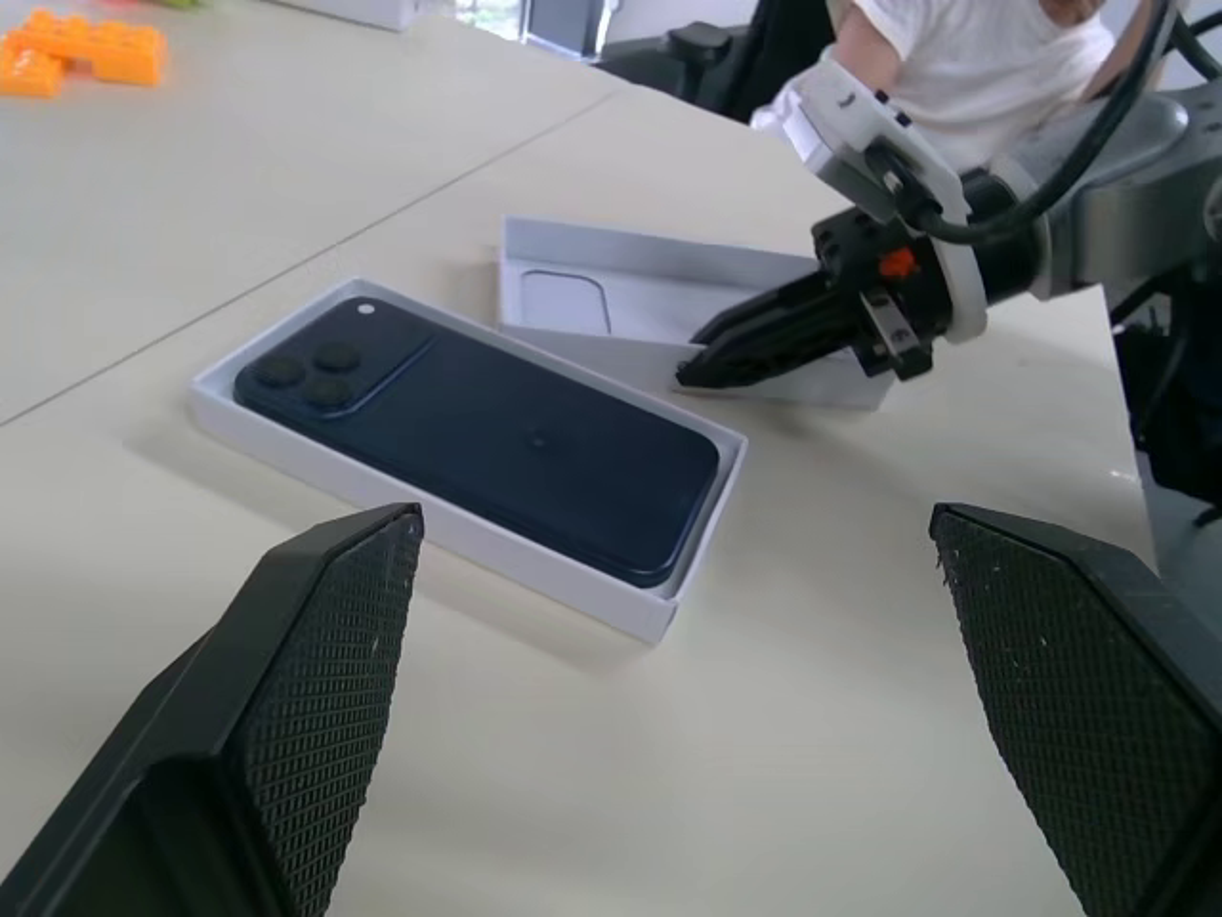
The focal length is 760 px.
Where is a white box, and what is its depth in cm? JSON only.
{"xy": [642, 612], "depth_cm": 21.9}
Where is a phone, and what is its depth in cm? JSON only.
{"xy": [541, 453], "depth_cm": 24.8}
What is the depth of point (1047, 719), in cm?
7.6
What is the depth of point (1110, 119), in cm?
22.5
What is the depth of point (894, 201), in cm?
24.7
